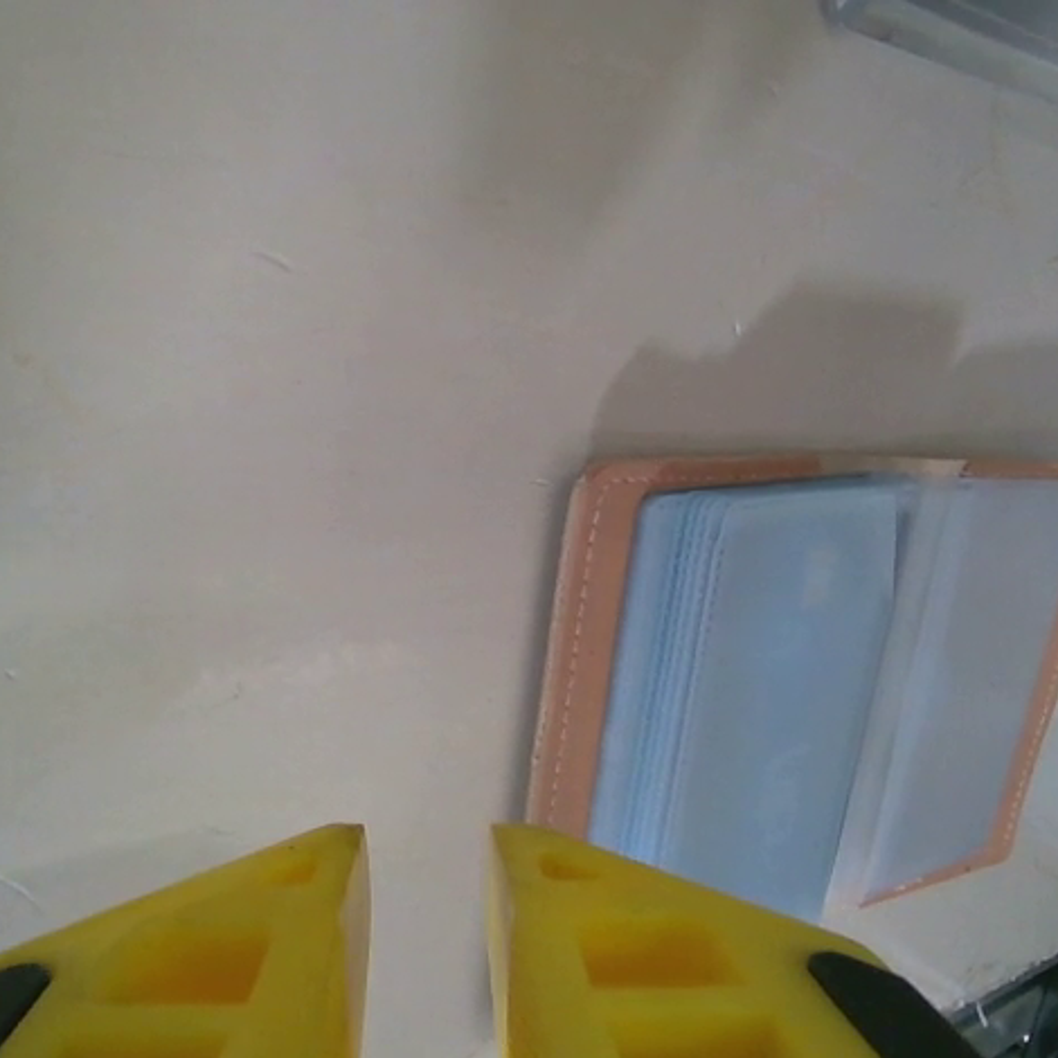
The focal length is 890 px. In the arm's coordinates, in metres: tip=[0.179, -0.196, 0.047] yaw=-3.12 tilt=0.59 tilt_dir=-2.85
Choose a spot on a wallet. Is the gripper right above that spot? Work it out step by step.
Wallet: at (809, 647)
Going straight down, the gripper lands at: (300, 742)
Error right in the picture ≈ 0.088 m
Error up in the picture ≈ -0.003 m
Picture right, in the arm's axes = (cos(yaw), sin(yaw)) = (cos(-3.12), sin(-3.12)) = (-1.000, -0.022)
Picture up, in the arm's axes = (-sin(yaw), cos(yaw)) = (0.022, -1.000)
Move = error right × picture right + error up × picture up = 0.088 × (-1.000, -0.022) + (-0.003) × (0.022, -1.000) = (-0.088, 0.001) m
Goal = tip + move = (0.179, -0.196) + (-0.088, 0.001) = (0.091, -0.195) m
Distance to move = √((-0.088)² + 0.001²) = 0.088 m
Lined up (within 0.02 m)? 0.088 ≥ 0.02, so no
